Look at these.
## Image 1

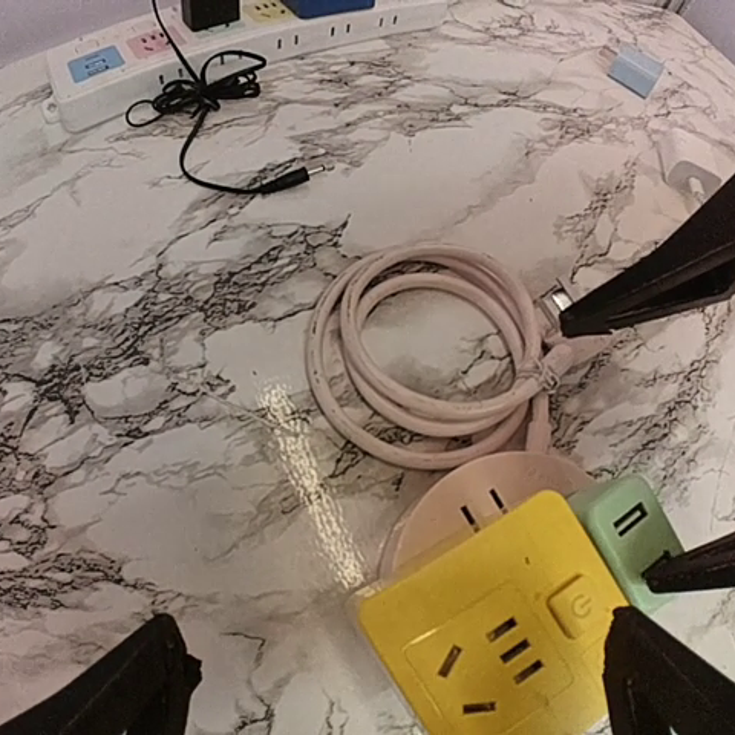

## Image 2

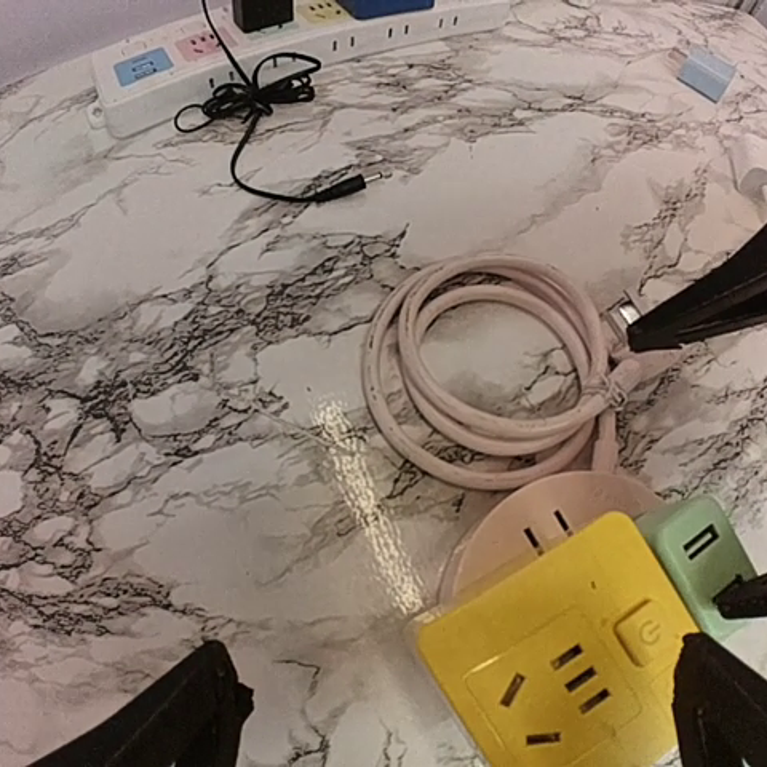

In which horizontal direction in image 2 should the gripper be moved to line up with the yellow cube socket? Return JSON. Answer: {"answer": "right"}
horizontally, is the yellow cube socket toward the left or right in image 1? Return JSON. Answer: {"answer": "right"}
